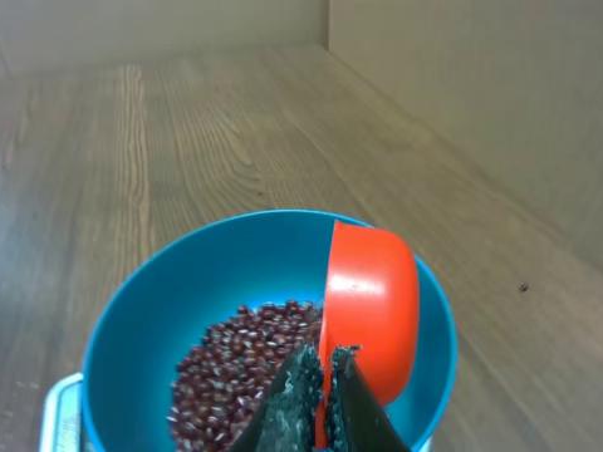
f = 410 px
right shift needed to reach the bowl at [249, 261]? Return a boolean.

False

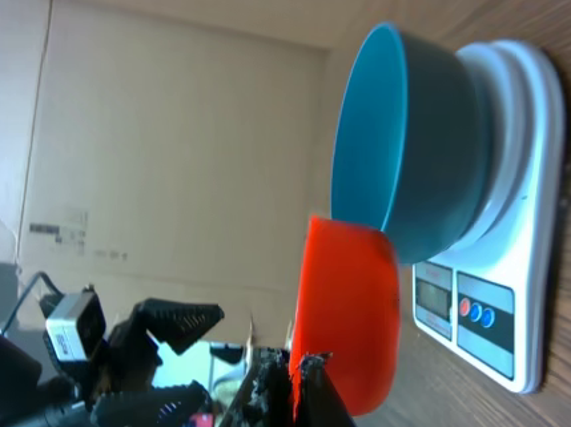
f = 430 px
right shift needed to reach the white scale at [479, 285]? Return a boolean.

True

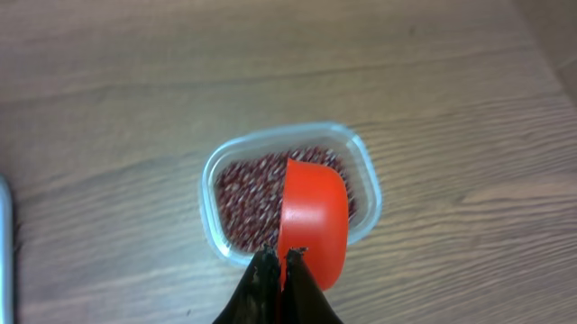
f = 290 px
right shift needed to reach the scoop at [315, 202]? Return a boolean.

True

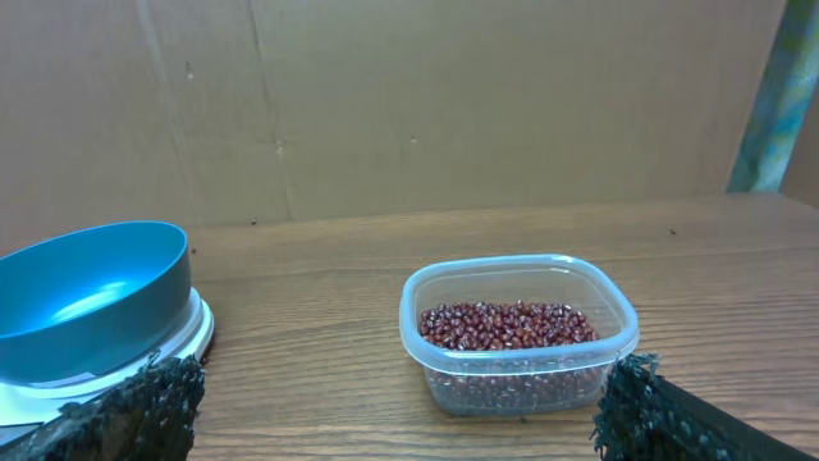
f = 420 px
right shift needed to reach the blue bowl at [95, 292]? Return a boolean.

False

